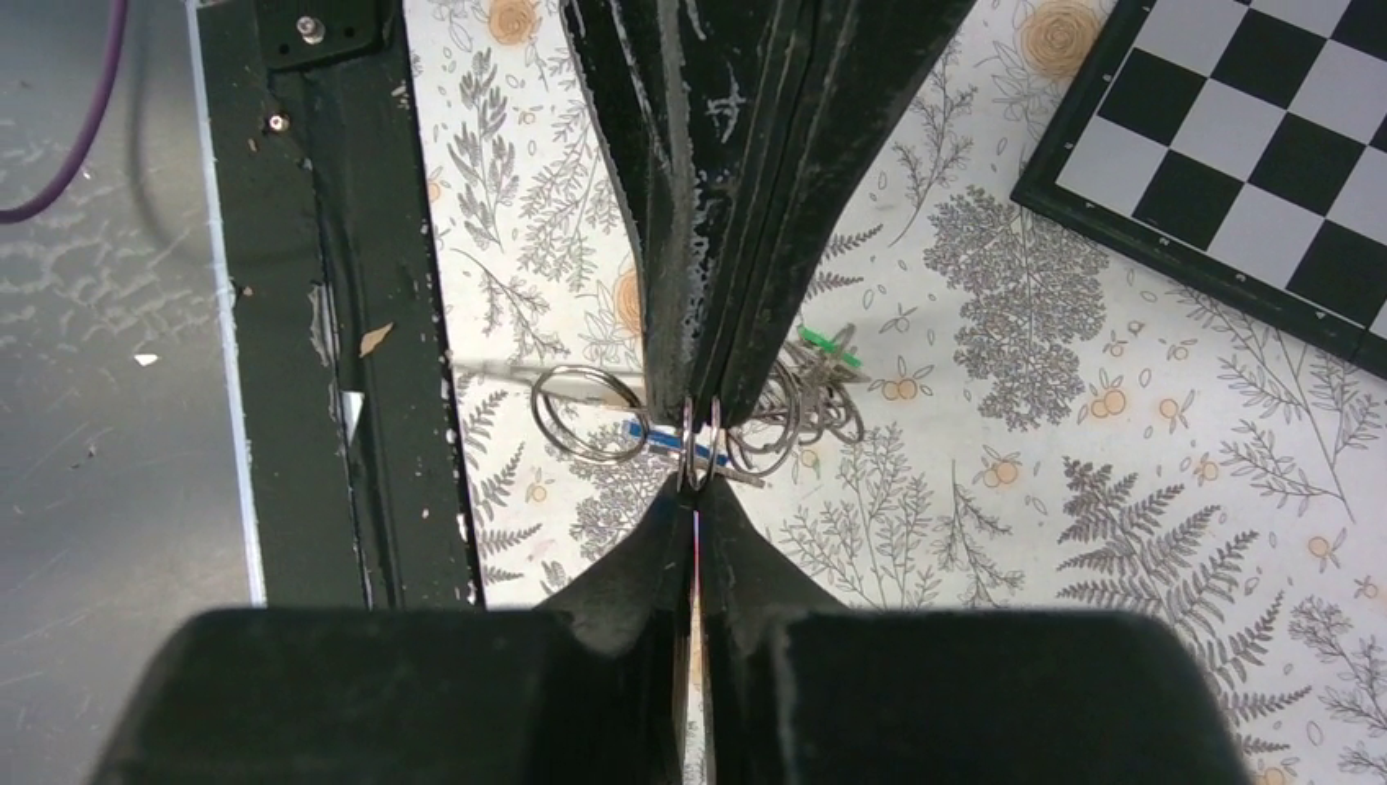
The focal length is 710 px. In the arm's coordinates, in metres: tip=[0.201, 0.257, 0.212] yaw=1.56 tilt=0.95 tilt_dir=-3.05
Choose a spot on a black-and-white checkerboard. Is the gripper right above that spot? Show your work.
Black-and-white checkerboard: pixel (1211, 156)
Spot straight below the gripper: (758, 467)
Offset right in the picture ≈ 0.205 m
Offset up in the picture ≈ 0.138 m
Picture right, in the arm's axes = (cos(yaw), sin(yaw)) = (cos(1.56), sin(1.56)) = (0.011, 1.000)
Picture up, in the arm's axes = (-sin(yaw), cos(yaw)) = (-1.000, 0.011)
Move = offset right × picture right + offset up × picture up = 0.205 × (0.011, 1.000) + 0.138 × (-1.000, 0.011) = (-0.136, 0.207) m
New position = tip + move = (0.201, 0.257) + (-0.136, 0.207) = (0.065, 0.464) m
Distance to move = √((-0.136)² + 0.207²) = 0.248 m
Lined up (within 0.02 m)? 0.248 ≥ 0.02, so no
